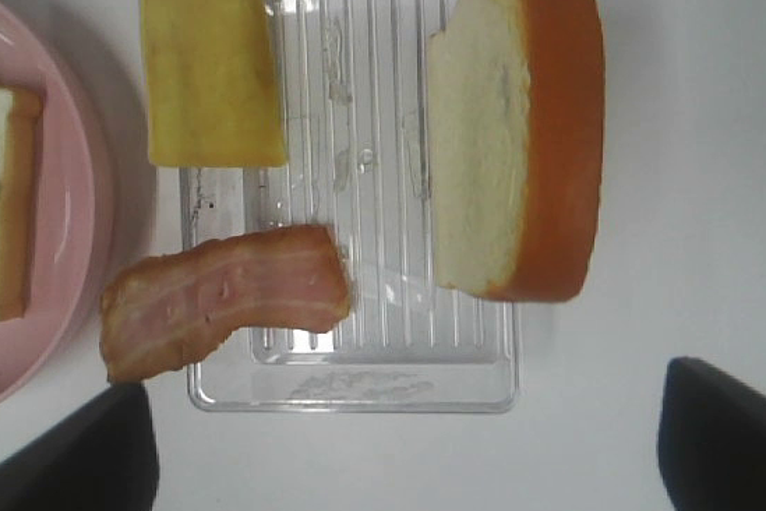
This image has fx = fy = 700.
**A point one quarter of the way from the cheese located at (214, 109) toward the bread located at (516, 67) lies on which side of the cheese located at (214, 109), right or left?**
right

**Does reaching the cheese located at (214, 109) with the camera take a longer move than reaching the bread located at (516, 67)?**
yes

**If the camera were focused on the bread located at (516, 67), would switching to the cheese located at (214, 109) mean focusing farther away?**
yes

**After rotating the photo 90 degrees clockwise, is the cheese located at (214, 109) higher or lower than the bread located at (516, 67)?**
higher

